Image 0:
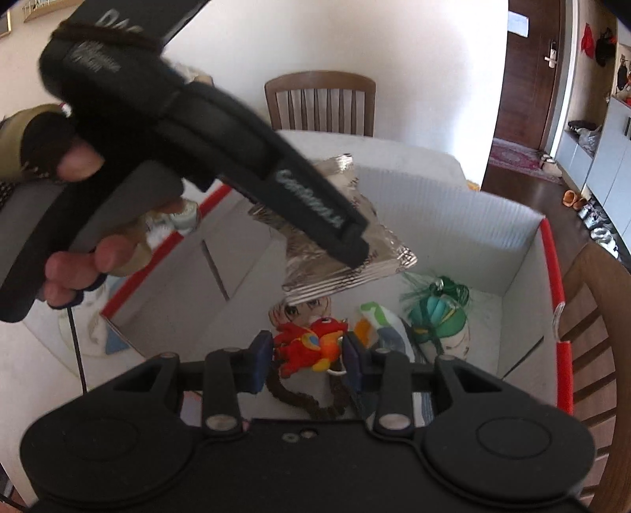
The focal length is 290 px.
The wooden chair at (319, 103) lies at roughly 107.1 centimetres from the camera.
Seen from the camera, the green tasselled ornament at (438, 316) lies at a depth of 18.3 centimetres.
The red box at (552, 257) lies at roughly 15.8 centimetres from the camera.
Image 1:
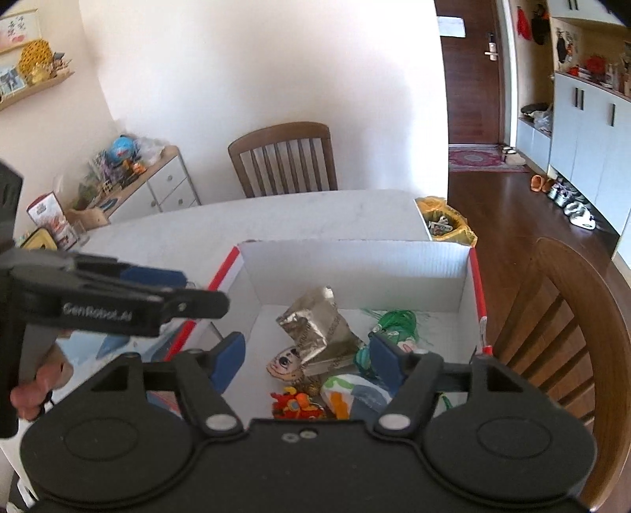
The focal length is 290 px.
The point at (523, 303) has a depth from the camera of 45.3 centimetres.
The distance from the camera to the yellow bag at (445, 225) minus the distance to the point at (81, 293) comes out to 112.8 centimetres.
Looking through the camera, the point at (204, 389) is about 7.0 centimetres away.
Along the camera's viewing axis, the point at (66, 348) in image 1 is 42.9 centimetres out.
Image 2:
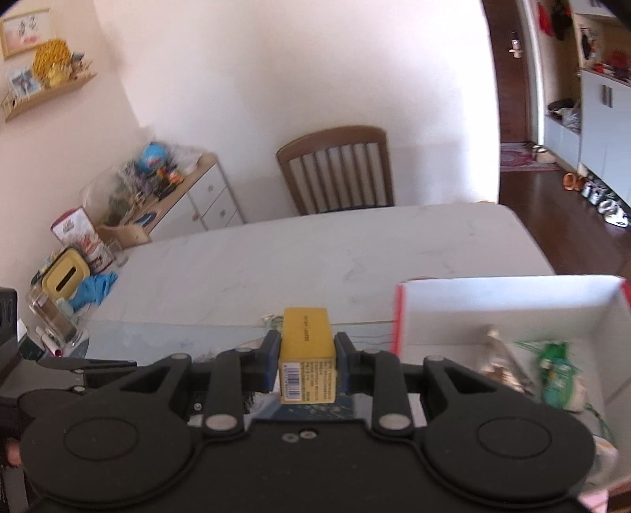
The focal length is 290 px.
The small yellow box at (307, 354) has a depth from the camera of 12.7 centimetres.
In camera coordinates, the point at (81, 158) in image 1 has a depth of 95.5 centimetres.
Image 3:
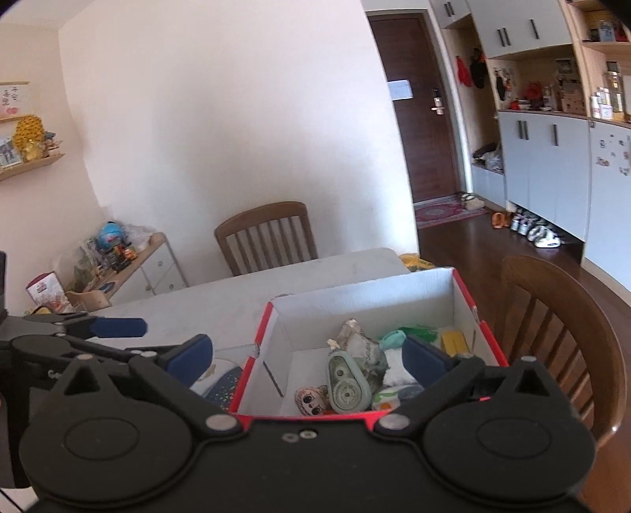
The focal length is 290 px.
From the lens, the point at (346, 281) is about 63.4 centimetres away.
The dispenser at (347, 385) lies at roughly 31.9 centimetres from the camera.
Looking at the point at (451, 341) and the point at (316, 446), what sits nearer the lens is the point at (316, 446).
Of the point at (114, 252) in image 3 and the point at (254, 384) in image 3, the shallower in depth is the point at (254, 384) in image 3.
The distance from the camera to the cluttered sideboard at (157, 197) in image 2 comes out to 105.9 centimetres.
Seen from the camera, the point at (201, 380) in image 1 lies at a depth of 7.5 centimetres.
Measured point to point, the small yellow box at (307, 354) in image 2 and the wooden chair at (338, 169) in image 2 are 114.4 centimetres apart.
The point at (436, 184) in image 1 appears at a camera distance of 126.6 centimetres.
